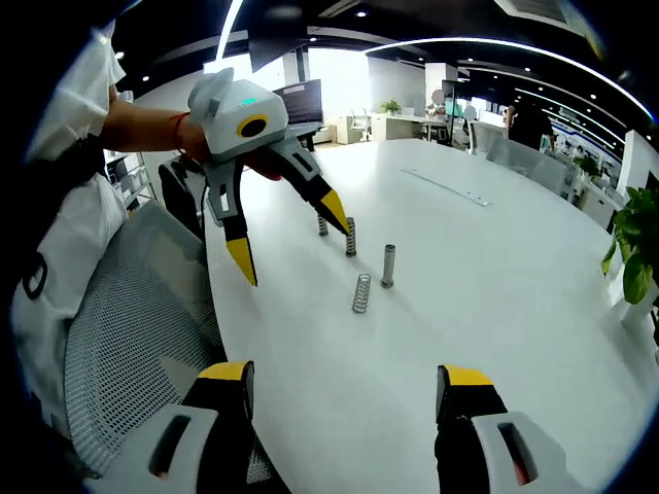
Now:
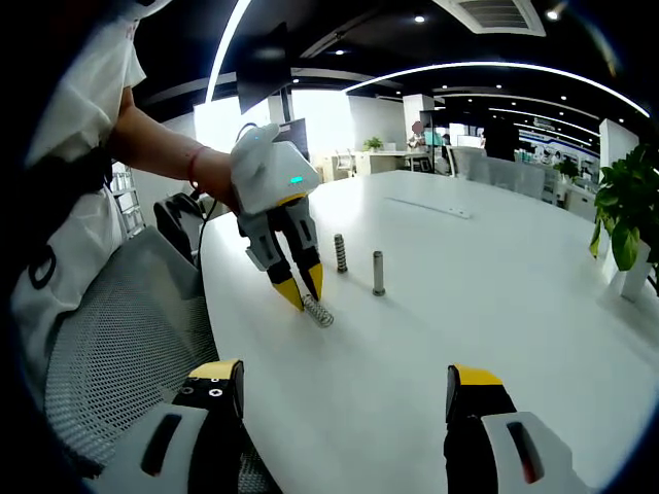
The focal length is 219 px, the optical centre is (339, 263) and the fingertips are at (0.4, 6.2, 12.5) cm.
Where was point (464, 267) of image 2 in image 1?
[475, 264]
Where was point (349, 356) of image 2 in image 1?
[354, 354]
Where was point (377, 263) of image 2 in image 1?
[389, 258]
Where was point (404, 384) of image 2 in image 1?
[403, 387]
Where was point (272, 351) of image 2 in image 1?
[279, 344]
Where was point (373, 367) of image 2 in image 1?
[376, 368]
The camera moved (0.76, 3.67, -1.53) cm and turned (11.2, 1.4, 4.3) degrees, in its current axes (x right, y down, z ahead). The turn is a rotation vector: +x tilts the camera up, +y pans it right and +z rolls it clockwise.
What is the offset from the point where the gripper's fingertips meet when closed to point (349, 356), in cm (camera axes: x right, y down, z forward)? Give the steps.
Same point in image 1: (354, 354)
Lens distortion: small
Corrected for the turn = (354, 354) rotated by (-11.2, -1.4, -4.3) degrees = (359, 408)
Parallax in y = 408 - 356 = 52 px
Pixels from centre = 408 - 263 = 145 px
Depth = (focal length * move down - pixels from centre * move ahead) / parallax = (219 * 3.67 - 145 * (-1.53)) / 52 = (803.73 - (-221.85)) / 52 = 1025.58 / 52 = 19.7 cm
Right of the camera ~ 0.9 cm
Down from the camera ~ 9.1 cm
Offset = (right, down, depth) - fingertips = (0.9, 9.1, 19.7) - (0.4, 6.2, 12.5) = (0.5, 2.9, 7.2) cm
Would the fingertips close on that exact spot? no
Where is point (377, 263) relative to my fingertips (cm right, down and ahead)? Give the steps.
Same point in image 1: (389, 258)
Lens distortion: small
Corrected for the turn = (389, 258) rotated by (-11.2, -1.4, -4.3) degrees = (385, 297)
Parallax in y = 297 - 263 = 34 px
Pixels from centre = 297 - 263 = 34 px
Depth = (focal length * move down - pixels from centre * move ahead) / parallax = (219 * 3.67 - 34 * (-1.53)) / 34 = (803.73 - (-52.02)) / 34 = 855.75 / 34 = 25.2 cm
Right of the camera = (x - centre x) * depth / focal length = (377 - 339) * 25.2 / 219 = 4.4 cm
Down from the camera = (y - centre y) * depth / focal length = (263 - 263) * 25.2 / 219 = 0.0 cm
Offset = (right, down, depth) - fingertips = (4.4, 0.0, 25.2) - (0.4, 6.2, 12.5) = (4.0, -6.2, 12.7) cm
Would the fingertips close on that exact spot? no
